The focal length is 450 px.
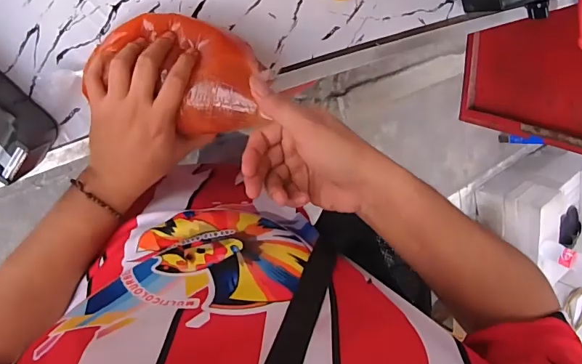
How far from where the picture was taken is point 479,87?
4.918 feet

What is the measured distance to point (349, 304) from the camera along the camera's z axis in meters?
0.319

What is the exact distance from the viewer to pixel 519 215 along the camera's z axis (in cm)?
204.7

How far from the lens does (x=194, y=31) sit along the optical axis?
1.304 ft

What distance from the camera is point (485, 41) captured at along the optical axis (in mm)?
1448

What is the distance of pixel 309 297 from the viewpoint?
1.078 ft

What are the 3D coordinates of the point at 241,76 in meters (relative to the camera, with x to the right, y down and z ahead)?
(-0.043, -0.093, 0.384)

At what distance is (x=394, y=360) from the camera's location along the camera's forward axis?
0.825 ft

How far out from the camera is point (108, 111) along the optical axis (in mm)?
380

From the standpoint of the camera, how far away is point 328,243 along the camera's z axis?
0.434 meters
